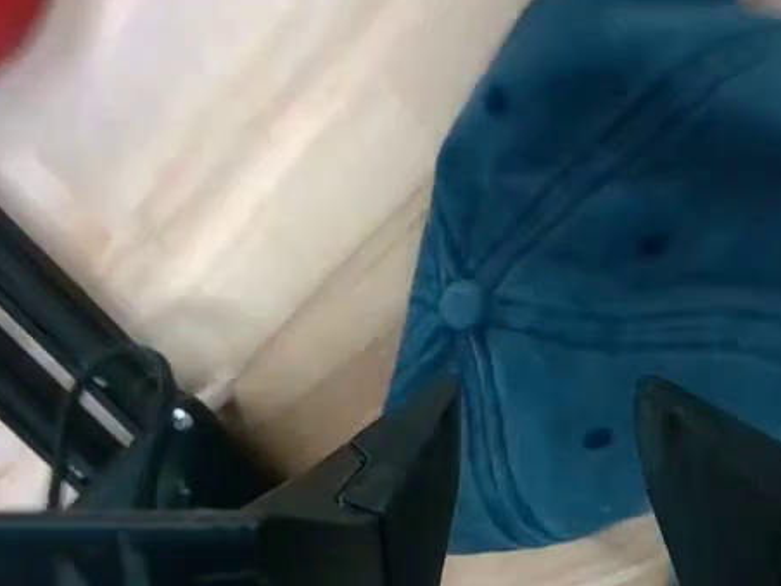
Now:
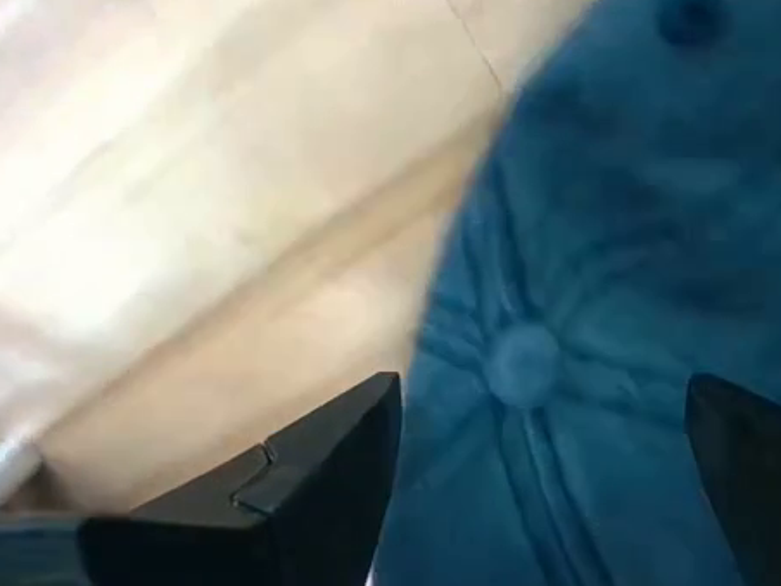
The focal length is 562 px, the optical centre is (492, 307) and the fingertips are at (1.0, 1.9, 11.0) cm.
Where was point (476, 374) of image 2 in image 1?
[435, 311]
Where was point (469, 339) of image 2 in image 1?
[431, 290]
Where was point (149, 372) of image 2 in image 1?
[284, 334]
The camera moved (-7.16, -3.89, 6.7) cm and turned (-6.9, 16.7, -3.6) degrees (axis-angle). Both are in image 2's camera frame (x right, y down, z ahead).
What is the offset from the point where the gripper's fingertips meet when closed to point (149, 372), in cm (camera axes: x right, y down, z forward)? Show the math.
Same point in image 1: (284, 334)
Lens distortion: small
Without the rotation = (284, 334) rotated by (6.9, -16.7, 3.6) degrees = (68, 243)
Shift in y = 243 - 372 = -129 px
Pixels from centre = 243 - 307 = -64 px
Depth = (focal length * move down - pixels from centre * move ahead) / shift = (562 * (-3.89) - (-64) * 6.7) / (-129) = (-2186.18 - (-428.8)) / (-129) = -1757.38 / (-129) = 13.6 cm
Right of the camera = (x - centre x) * depth / focal length = (149 - 492) * 13.6 / 562 = -8.3 cm
Down from the camera = (y - centre y) * depth / focal length = (372 - 307) * 13.6 / 562 = 1.6 cm
Offset = (right, down, depth) - fingertips = (-8.3, 1.6, 13.6) - (1.0, 1.9, 11.0) = (-9.3, -0.3, 2.6) cm
If I closed now, would that point be between the fingertips? no
